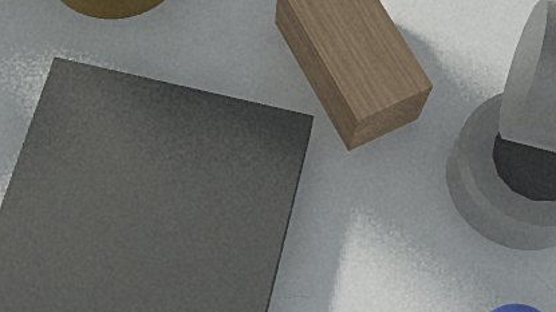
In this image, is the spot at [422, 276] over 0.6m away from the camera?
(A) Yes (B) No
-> B
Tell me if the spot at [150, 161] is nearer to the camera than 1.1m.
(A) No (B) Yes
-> B
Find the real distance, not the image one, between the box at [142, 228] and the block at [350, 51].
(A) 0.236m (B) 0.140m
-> B
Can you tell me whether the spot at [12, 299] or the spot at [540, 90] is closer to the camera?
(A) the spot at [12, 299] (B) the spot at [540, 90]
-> B
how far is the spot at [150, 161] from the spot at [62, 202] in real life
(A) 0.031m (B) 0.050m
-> B
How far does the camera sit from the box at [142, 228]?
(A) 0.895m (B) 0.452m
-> B
